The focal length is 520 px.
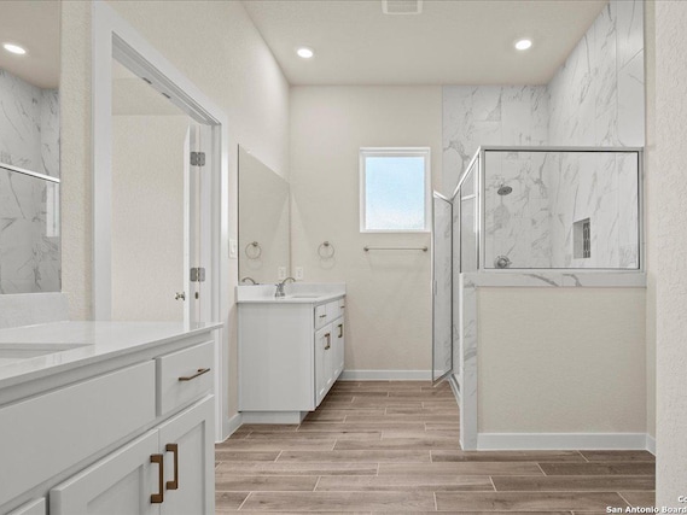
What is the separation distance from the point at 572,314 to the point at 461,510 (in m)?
1.25

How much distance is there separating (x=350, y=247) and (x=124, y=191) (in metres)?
2.08

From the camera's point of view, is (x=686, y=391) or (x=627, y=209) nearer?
(x=686, y=391)

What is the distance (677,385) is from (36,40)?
2.01m

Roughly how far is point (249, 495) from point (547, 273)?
184 centimetres

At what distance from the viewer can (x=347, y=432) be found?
124 inches

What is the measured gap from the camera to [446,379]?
438 cm

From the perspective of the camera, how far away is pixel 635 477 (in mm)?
2374

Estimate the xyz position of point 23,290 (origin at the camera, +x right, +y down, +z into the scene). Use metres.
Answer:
(-0.87, 0.09, 1.44)

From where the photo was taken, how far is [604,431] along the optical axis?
276cm

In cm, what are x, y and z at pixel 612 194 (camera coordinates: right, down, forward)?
(171, -40, 324)

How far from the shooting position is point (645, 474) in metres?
2.40

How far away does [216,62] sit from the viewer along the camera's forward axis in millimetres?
3021

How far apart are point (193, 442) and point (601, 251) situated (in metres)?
2.80

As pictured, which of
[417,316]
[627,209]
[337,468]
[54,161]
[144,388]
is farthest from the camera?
[417,316]

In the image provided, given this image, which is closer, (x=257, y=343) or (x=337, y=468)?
(x=337, y=468)

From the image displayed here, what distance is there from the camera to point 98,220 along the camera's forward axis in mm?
1754

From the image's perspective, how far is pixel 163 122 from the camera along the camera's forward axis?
3.49m

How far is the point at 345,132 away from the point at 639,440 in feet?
11.2

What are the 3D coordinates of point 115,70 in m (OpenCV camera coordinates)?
(-1.22, -1.00, 2.82)

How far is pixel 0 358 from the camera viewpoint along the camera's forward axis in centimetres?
110

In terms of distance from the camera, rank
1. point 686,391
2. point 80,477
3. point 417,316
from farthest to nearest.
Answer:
point 417,316
point 686,391
point 80,477
